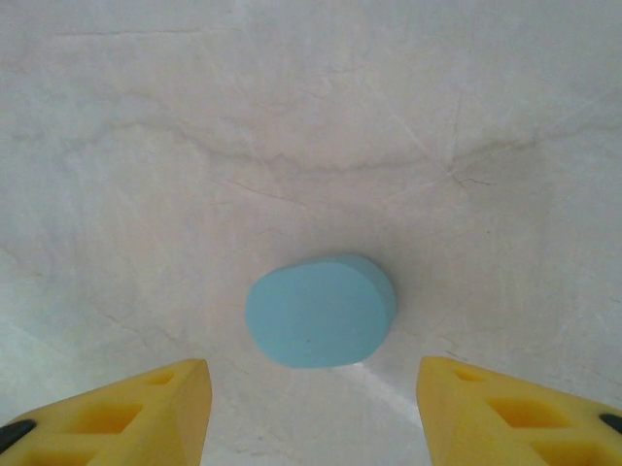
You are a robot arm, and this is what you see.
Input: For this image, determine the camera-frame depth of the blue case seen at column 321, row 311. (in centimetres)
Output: Approximately 14.1 cm.
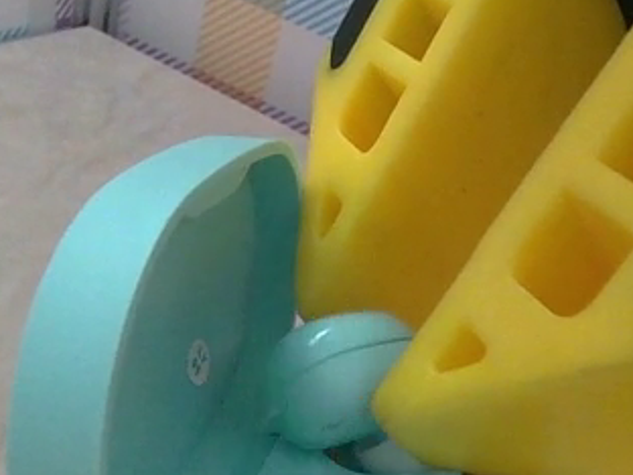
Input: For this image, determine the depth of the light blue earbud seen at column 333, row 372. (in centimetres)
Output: Approximately 8.6 cm.
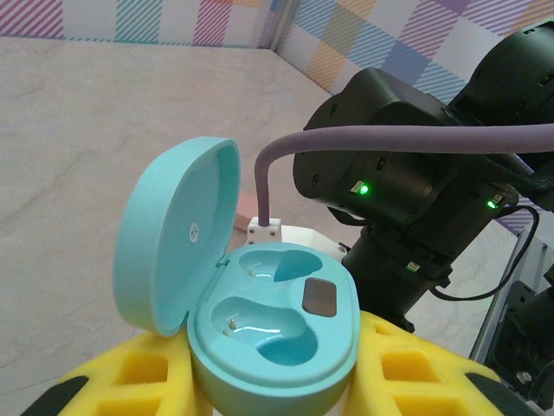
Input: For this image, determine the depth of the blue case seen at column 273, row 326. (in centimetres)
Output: Approximately 7.9 cm.
